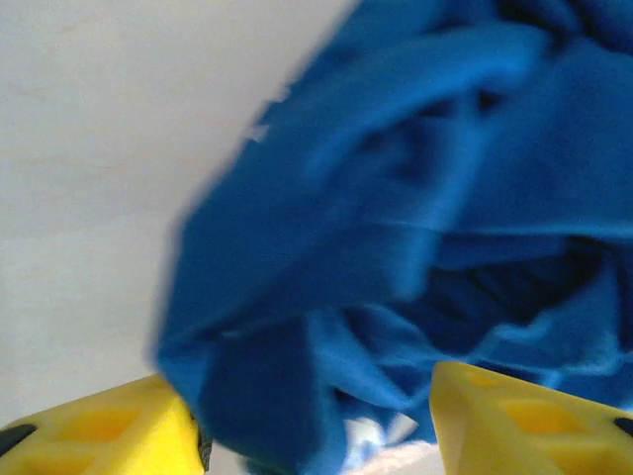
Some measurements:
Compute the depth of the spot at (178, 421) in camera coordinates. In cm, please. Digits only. 7.2
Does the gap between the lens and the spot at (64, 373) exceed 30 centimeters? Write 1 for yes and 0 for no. 0
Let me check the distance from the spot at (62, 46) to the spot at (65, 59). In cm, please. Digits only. 0.7
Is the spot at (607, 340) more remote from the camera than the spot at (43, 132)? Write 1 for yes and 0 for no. 0
